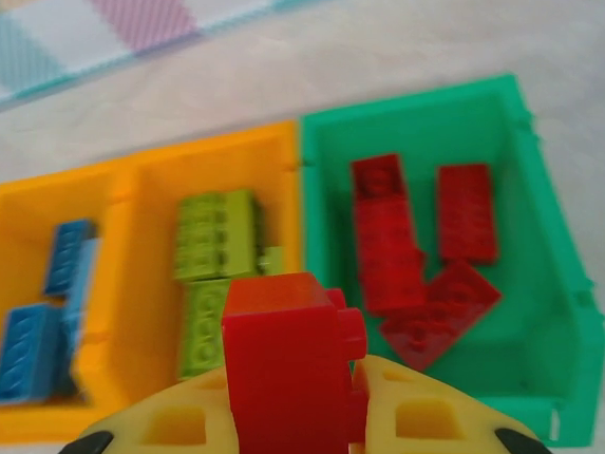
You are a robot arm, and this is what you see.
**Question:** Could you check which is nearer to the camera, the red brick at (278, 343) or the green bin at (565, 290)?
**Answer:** the red brick

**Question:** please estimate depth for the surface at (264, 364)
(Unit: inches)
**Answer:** 2.5 in

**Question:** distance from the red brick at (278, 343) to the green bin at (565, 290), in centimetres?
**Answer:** 15.9 cm

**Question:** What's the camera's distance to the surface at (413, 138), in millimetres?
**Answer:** 250 mm

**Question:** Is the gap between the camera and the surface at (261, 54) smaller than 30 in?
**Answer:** yes

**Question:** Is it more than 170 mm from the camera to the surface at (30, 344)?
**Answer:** yes

